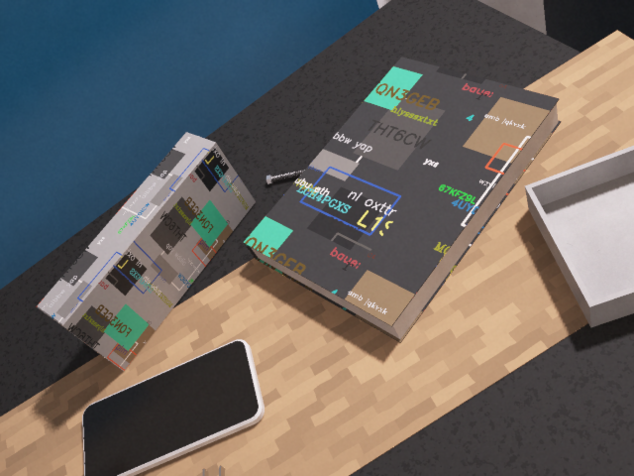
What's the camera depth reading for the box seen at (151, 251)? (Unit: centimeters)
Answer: 53.8cm
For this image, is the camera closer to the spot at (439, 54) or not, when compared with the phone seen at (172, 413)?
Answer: no
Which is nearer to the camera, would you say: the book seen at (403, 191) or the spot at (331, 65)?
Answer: the book seen at (403, 191)
